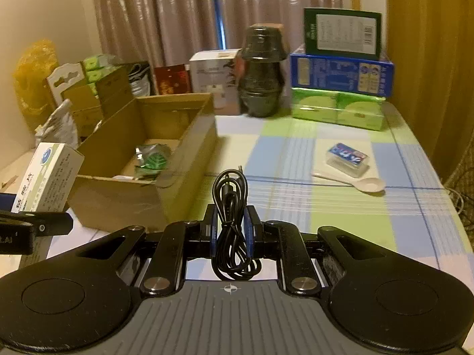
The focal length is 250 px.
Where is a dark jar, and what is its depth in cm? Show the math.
Location: (260, 72)
Endpoints: (235, 67), (283, 72)
Apparent size = √((283 − 235)² + (72 − 67)²) = 48 px
True size ≈ 13.6 cm
Depth = focal length × true size / apparent size = 250 × 13.6 / 48 = 70.8 cm
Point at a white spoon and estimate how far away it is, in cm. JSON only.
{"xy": [365, 185], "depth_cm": 44.5}
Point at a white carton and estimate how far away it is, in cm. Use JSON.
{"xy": [212, 69], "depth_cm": 69.3}
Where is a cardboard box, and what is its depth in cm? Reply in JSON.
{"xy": [129, 200], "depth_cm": 33.8}
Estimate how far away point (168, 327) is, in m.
0.042
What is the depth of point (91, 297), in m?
0.046
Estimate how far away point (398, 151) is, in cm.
51.8
